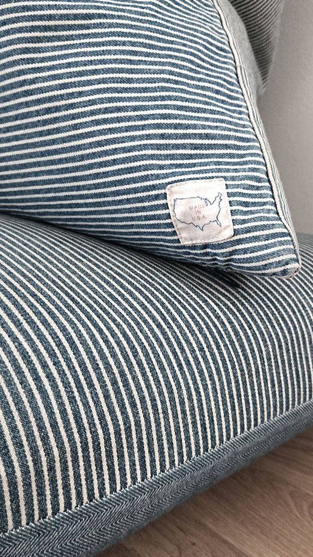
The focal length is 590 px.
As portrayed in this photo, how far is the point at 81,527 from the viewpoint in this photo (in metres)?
0.35

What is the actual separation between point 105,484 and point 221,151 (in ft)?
0.81

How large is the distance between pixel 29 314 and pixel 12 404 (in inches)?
2.5

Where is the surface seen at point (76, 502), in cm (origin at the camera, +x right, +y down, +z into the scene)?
(-5, 13, 34)

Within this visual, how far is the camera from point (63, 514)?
1.11 feet

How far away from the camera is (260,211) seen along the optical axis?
430 millimetres

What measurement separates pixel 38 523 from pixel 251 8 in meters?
0.68

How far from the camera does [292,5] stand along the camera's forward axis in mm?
956

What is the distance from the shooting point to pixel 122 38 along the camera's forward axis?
0.44 m

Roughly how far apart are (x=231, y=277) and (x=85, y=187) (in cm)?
14

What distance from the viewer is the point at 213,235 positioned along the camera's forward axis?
16.7 inches

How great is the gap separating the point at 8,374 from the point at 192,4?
1.13 ft

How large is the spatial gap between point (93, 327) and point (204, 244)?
0.11 metres

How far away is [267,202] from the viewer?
0.44 meters

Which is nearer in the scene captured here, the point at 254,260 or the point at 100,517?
the point at 100,517

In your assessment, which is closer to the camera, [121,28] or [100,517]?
[100,517]

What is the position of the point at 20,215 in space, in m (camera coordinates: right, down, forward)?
(-0.12, -0.06, 0.53)

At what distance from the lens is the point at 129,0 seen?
46 cm

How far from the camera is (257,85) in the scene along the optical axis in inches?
33.2

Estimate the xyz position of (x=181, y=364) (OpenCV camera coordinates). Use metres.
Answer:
(0.02, 0.06, 0.40)
